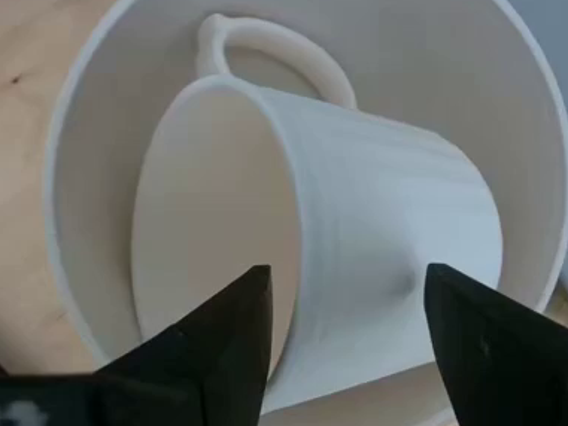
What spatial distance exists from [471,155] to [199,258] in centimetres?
10.0

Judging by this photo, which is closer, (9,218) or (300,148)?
(300,148)

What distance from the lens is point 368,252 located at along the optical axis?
0.11 meters

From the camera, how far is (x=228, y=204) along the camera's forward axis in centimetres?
13.5

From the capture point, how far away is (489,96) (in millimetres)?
155

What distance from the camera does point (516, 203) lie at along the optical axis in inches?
6.20

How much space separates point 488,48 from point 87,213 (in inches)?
5.15

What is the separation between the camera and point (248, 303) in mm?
85

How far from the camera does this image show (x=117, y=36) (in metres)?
0.13

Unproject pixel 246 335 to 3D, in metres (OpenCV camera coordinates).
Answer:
(-0.006, 0.020, 0.078)

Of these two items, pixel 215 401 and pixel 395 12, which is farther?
pixel 395 12

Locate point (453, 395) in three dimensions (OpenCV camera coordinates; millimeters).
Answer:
(32, 35, 91)

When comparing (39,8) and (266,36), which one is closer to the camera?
(266,36)

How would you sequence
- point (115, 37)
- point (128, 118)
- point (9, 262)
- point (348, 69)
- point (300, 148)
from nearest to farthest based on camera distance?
point (300, 148) → point (115, 37) → point (128, 118) → point (348, 69) → point (9, 262)

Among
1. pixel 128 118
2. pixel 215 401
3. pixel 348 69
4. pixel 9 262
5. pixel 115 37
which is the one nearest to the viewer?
pixel 215 401

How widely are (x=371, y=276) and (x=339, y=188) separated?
22 mm

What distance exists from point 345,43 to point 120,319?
115 millimetres

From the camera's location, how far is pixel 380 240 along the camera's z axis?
0.366 feet

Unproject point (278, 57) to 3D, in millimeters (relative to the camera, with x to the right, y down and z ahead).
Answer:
(-2, -53, 163)

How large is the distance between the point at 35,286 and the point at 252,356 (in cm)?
14.8

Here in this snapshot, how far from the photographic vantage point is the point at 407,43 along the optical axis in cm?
15.9

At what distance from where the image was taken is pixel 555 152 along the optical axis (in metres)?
0.15

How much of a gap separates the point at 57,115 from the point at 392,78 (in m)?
0.11
